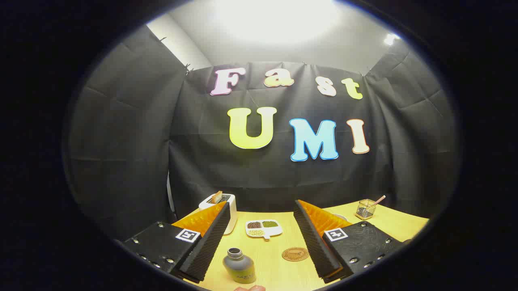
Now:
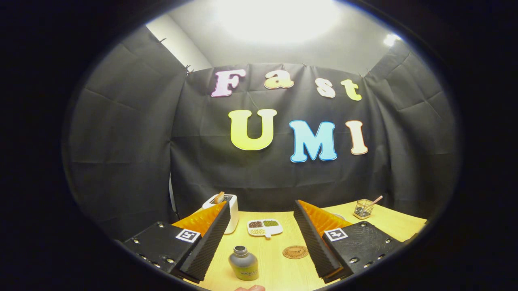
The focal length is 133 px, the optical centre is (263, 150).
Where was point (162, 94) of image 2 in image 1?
[161, 92]
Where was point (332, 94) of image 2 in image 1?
[333, 93]
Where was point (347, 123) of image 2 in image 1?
[348, 122]
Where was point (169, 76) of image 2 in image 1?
[169, 75]
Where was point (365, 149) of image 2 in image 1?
[366, 148]
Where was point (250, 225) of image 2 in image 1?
[248, 226]
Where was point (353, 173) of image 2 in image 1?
[355, 172]
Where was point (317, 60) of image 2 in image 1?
[317, 59]
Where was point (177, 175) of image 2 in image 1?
[175, 174]
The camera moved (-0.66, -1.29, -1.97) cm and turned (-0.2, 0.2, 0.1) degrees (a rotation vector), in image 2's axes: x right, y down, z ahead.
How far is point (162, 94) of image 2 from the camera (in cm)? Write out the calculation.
Match in image 1: (161, 92)
Lens distortion: too large to triangulate
Depth by eye ≈ 70.6 cm
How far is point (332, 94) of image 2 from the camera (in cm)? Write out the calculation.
Match in image 1: (333, 93)
Lens distortion: too large to triangulate
Depth by eye ≈ 91.0 cm
